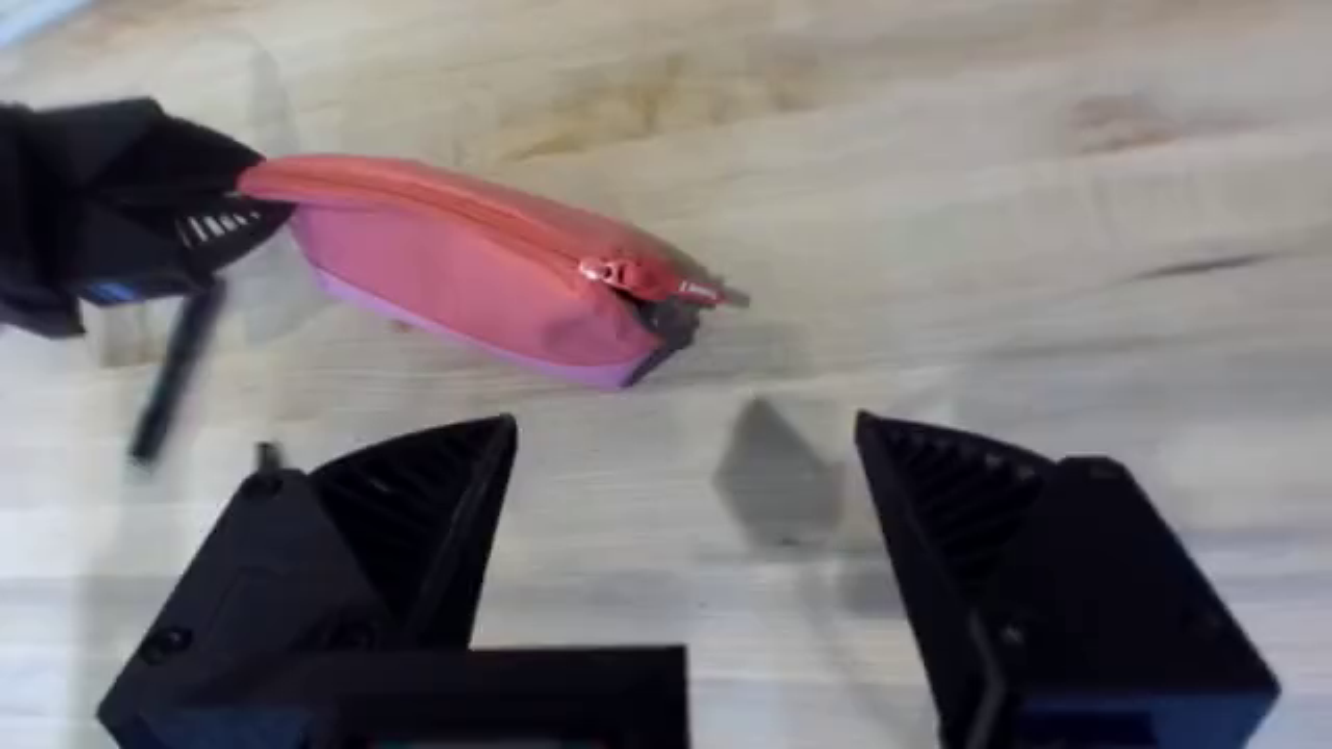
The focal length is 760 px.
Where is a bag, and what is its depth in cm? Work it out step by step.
Location: (479, 261)
Edge pixels: (241, 184), (689, 333)
Size in the image = sqrt((689 - 241)**2 + (333 - 184)**2) = 472 px
True size ~ 23.0 cm
Depth = focal length * true size / size in the image = 760 * 23.0 / 472 = 37.0 cm
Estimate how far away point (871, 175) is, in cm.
37.6
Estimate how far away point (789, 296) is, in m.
0.38
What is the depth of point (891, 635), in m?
0.35
